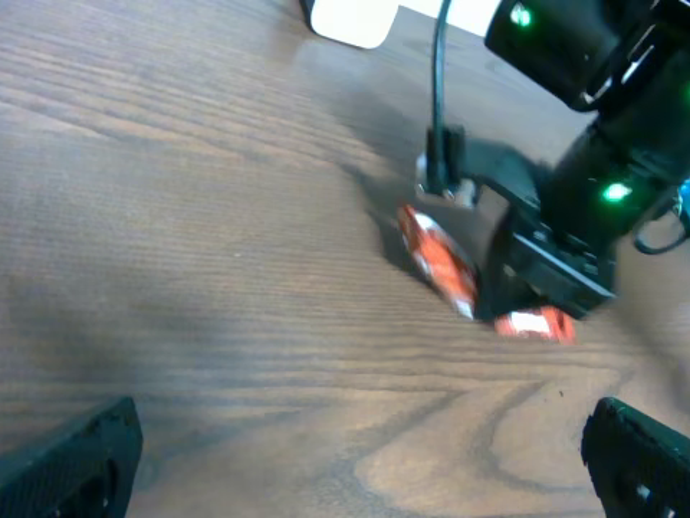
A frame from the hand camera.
[request] Which one's nearer, the packet at pixel (442, 269) or the point at (206, 491)? Reply in plain English.
[reply] It's the point at (206, 491).
[request] Tell me the distance from the viewpoint to the point at (187, 292). A rough figure will do. Reply in plain English.
[reply] Depth: 26 cm.
[request] Can you see whether the point at (20, 461) or the point at (69, 236) is farther from the camera? Reply in plain English.
[reply] The point at (69, 236), I'd say.
[request] Relative to the camera, is the point at (578, 163) farther off than the point at (92, 107)? Yes or no?
[reply] No
